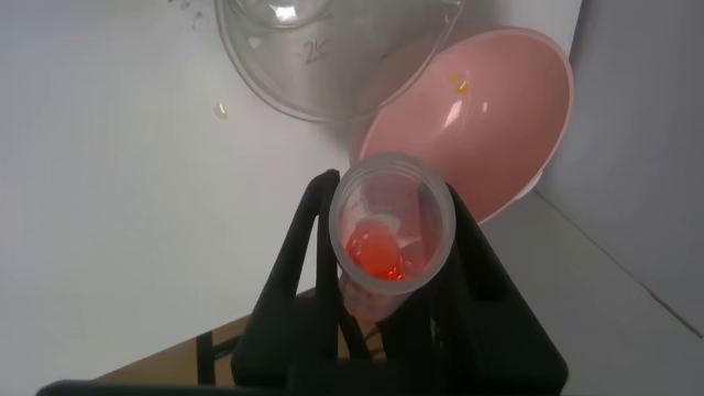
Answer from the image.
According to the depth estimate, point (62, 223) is 23.8 cm from the camera.
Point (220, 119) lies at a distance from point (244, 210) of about 8.0 cm.
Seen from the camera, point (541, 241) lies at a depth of 45.1 cm.
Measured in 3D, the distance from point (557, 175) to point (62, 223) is 43.8 cm.
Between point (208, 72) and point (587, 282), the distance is 43.2 cm.
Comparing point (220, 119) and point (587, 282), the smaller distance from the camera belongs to point (220, 119).
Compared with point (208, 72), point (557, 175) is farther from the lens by 16.7 cm.
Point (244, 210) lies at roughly 28.3 cm from the camera.
